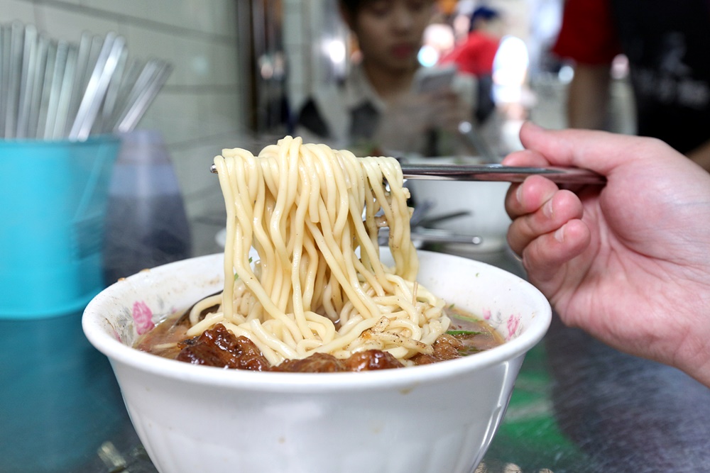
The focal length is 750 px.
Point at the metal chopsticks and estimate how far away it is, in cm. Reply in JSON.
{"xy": [500, 174], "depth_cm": 40.8}
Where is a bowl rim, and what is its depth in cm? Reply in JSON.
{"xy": [309, 379], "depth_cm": 26.0}
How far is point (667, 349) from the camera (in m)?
0.462
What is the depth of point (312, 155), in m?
0.378
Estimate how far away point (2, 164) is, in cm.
48.1
